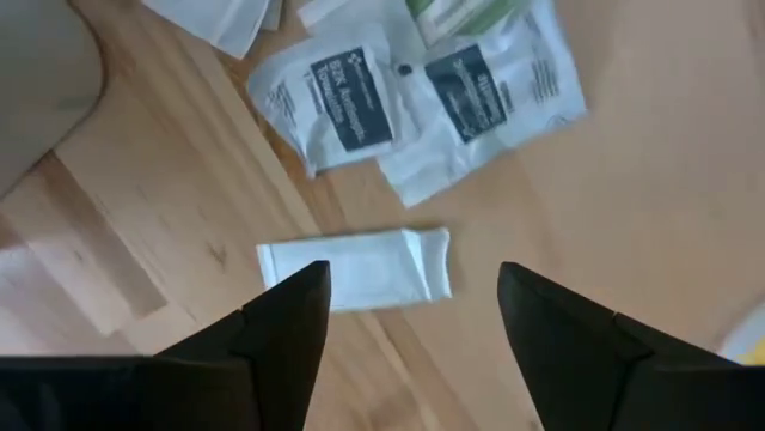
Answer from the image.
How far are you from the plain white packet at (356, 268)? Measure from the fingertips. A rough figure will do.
About 68 mm from the plain white packet at (356, 268).
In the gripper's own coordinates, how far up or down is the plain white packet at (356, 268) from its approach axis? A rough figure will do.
The gripper's vertical error to the plain white packet at (356, 268), expressed in its own frame, is 25 mm down.
